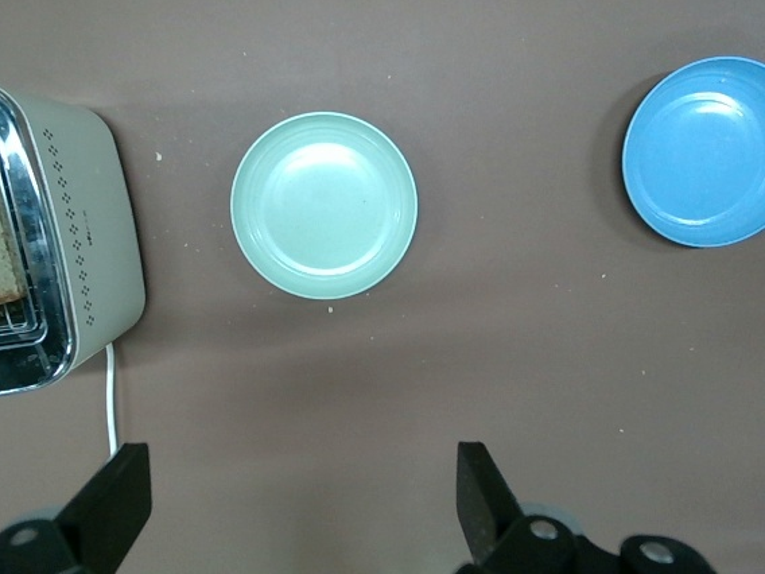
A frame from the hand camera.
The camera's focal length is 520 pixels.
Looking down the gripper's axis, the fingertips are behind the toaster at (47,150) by 26 cm.
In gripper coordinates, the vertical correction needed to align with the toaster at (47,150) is 12 cm up.
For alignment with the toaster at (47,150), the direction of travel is left.
